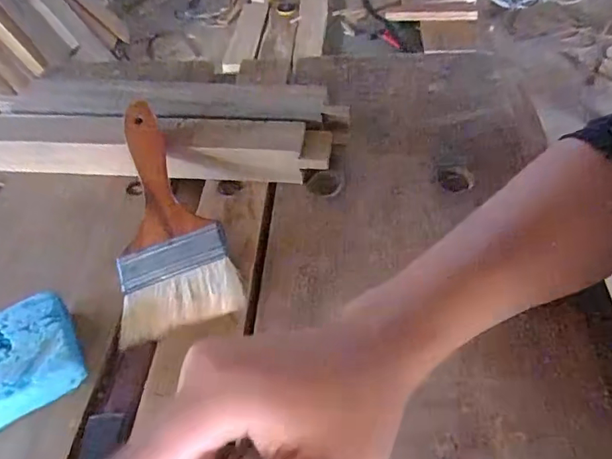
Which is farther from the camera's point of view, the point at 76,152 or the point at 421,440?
the point at 76,152

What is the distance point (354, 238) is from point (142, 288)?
0.149m

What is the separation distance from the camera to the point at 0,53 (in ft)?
6.723

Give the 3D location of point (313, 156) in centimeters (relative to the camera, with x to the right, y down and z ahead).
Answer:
(0.6, -5.7, 38.2)

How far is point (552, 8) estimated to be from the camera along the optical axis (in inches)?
87.59

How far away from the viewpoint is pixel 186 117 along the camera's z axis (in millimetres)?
410

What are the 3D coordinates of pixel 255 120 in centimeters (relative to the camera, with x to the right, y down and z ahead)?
(-4.0, -8.9, 40.1)

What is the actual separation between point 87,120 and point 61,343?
0.203 meters

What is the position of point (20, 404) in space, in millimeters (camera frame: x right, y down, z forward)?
(-156, 94, 288)

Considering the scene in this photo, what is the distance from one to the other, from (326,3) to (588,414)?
229.7 cm

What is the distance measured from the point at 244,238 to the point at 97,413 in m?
0.139

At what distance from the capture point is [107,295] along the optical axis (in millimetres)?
341

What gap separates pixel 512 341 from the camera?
0.292m

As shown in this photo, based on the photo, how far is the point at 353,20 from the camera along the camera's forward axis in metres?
2.269

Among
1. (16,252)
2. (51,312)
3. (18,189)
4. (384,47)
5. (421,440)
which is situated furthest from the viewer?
(384,47)

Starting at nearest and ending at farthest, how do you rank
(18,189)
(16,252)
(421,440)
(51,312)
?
(421,440)
(51,312)
(16,252)
(18,189)

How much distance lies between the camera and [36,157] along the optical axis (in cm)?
42.1

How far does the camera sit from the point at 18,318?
0.313m

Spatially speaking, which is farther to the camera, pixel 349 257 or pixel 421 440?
pixel 349 257

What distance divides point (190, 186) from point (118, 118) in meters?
0.083

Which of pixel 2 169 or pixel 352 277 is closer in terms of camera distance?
pixel 352 277

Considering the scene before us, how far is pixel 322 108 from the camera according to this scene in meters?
0.403

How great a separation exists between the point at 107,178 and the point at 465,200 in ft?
0.970
